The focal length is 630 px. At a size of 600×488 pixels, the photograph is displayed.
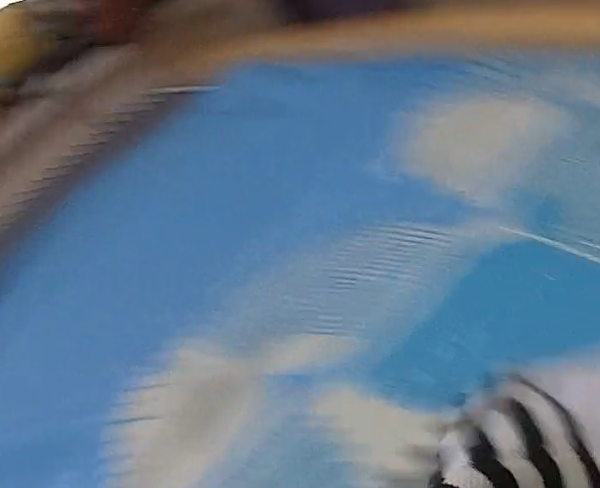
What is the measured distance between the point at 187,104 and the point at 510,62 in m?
0.591

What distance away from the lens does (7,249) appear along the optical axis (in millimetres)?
957

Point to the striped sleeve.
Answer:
[541, 460]

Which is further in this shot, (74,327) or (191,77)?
(191,77)

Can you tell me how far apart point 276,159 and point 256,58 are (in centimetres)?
36.1

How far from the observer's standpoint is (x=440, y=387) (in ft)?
0.978

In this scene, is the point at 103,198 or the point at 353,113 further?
the point at 103,198

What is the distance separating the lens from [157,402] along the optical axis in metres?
0.417

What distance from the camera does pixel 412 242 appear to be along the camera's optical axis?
0.408m

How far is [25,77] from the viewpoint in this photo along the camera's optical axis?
1179 millimetres

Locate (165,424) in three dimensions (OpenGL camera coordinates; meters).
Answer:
(-0.089, -0.112, -0.394)

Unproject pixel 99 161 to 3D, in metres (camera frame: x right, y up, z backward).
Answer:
(-0.340, 0.147, -1.035)

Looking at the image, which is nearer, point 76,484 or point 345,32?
point 76,484

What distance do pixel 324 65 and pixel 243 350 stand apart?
47.0 cm

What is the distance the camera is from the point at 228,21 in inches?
50.46

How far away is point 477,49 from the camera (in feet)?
1.895

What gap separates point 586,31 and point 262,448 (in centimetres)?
41.1

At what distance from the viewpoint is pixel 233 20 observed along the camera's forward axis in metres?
1.285
